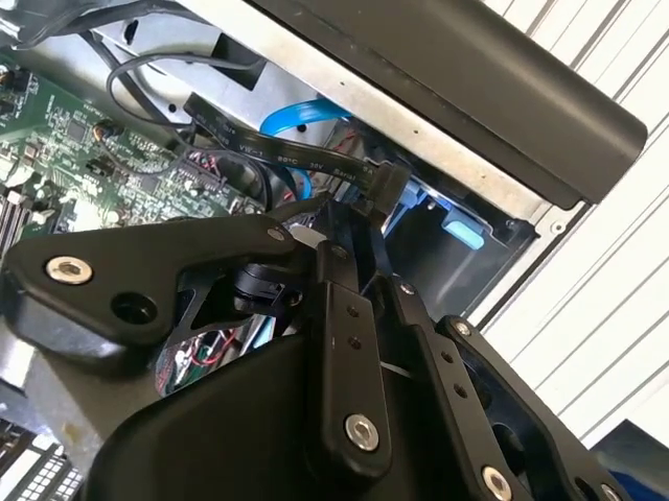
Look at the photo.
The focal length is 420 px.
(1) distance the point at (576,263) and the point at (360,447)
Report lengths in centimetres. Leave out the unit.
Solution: 32.4
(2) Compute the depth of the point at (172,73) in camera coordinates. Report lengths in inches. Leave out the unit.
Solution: 7.9
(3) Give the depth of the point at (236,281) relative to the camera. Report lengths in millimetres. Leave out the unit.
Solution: 105
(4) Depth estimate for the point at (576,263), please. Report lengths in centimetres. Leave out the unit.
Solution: 32.6
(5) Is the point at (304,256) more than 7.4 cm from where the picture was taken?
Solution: yes
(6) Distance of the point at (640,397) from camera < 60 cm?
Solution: yes
